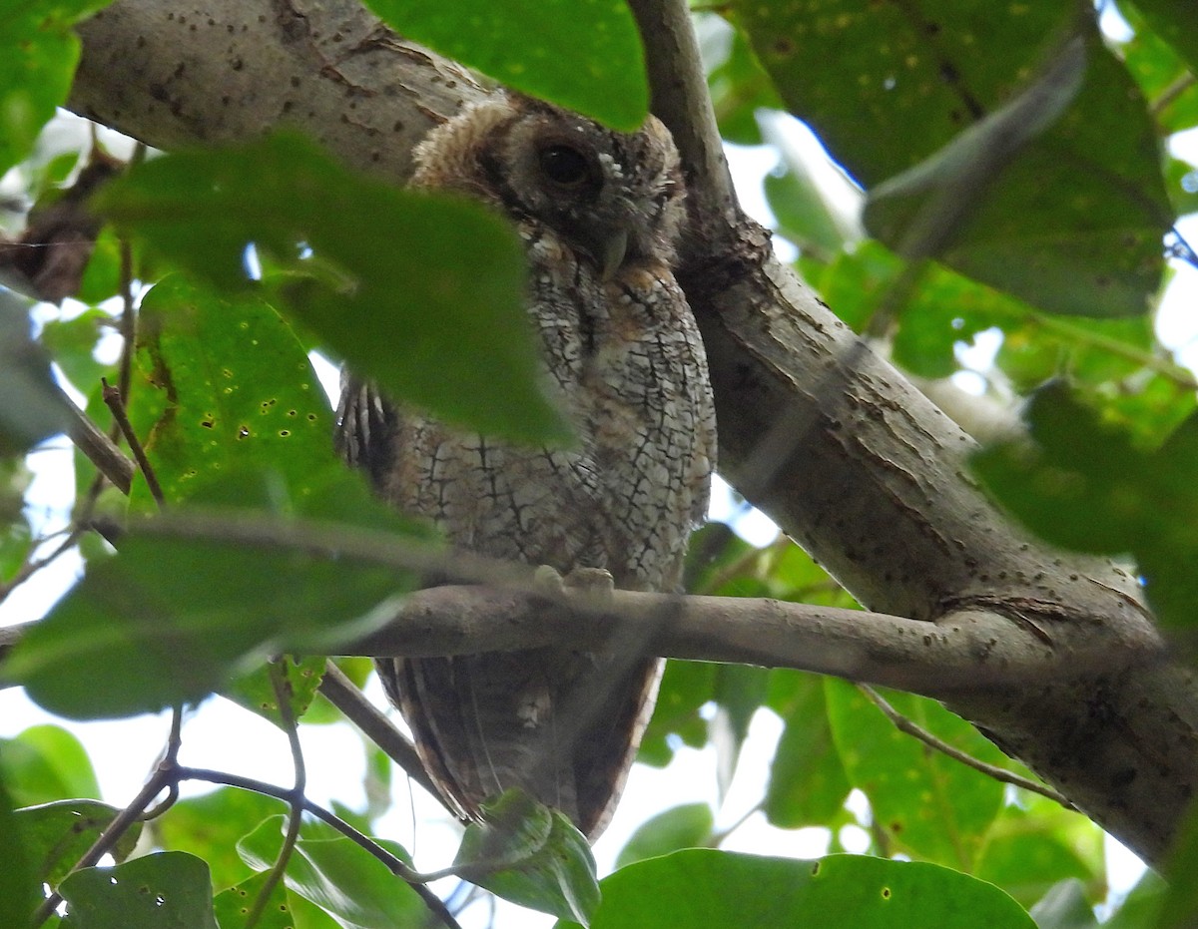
(1) Camera distance of the owl seen at column 559, row 490?
[A] 26 cm
[B] 280 cm
[C] 58 cm
[D] 127 cm
Solution: C
(2) Can you tell how far the thin twig seen at column 957, row 753 is from the camera?
[A] 31 cm
[B] 54 cm
Solution: B
(3) does the camera sit more than 150 cm from the point at column 955, row 300
[A] Yes
[B] No
Solution: B
(4) how far away is the point at column 740, row 300 from the camera in this shot
[A] 183 cm
[B] 99 cm
[C] 54 cm
[D] 29 cm
Solution: C
(5) Distance from the thin twig seen at column 957, row 753 to the owl seen at column 559, row 490?
[A] 29 cm
[B] 14 cm
[C] 7 cm
Solution: B
(6) Tell me the distance from the camera to the point at column 816, row 226.
[A] 29 cm
[B] 123 cm
[C] 76 cm
[D] 47 cm
Solution: C
